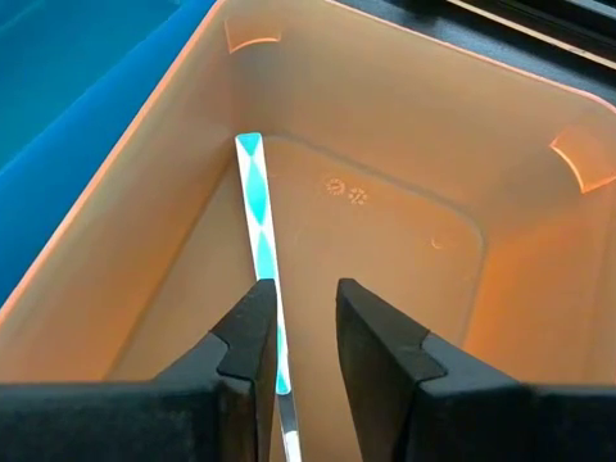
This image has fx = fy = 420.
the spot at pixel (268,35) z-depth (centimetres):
14.3
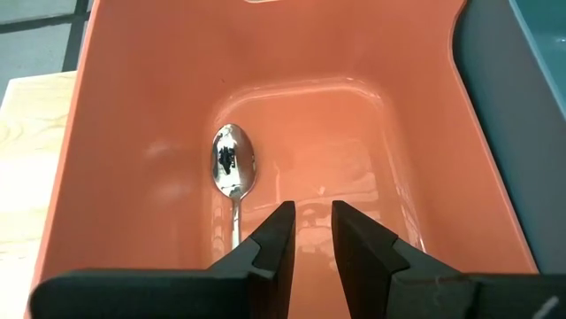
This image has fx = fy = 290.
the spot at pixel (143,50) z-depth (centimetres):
16.0
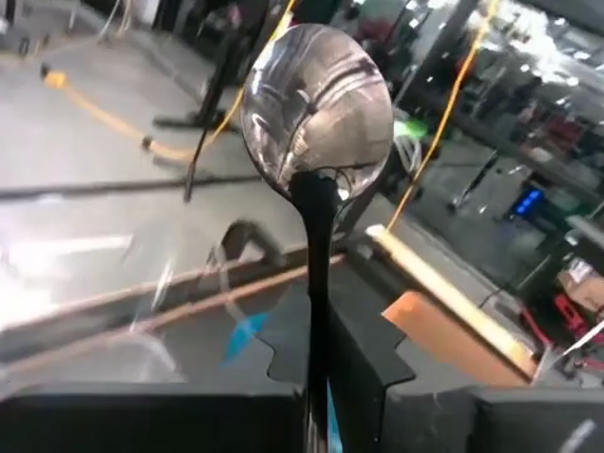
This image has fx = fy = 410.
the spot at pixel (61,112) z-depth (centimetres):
216.8
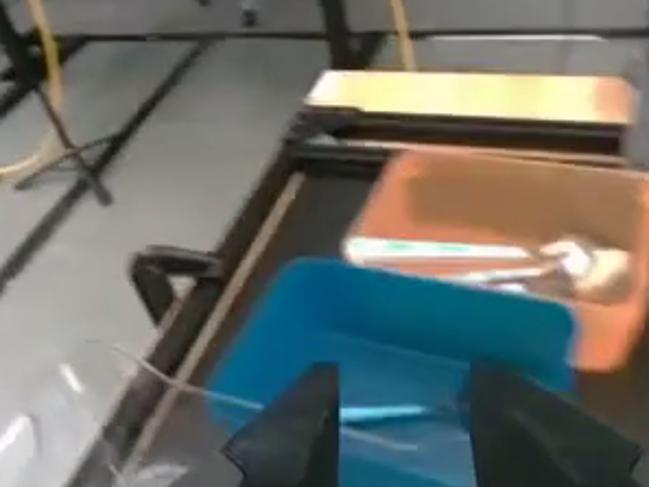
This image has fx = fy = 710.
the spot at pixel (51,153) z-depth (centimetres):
240.8
